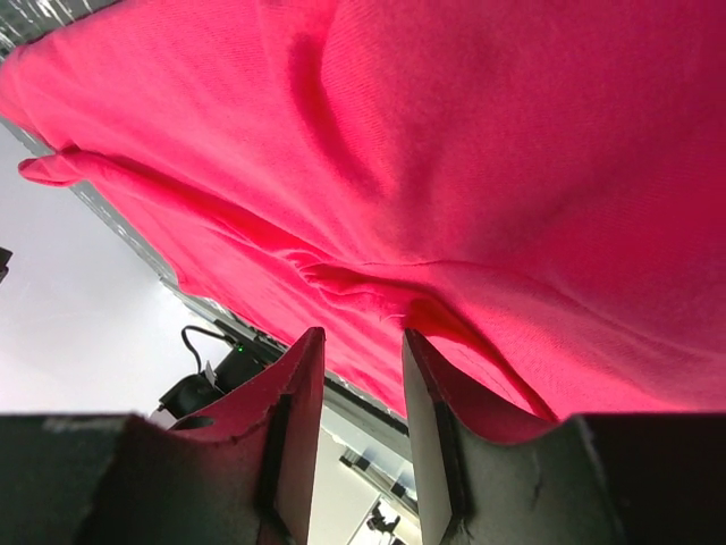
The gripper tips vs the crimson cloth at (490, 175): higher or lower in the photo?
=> lower
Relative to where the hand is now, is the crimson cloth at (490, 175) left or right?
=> right
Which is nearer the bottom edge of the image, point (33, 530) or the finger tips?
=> point (33, 530)
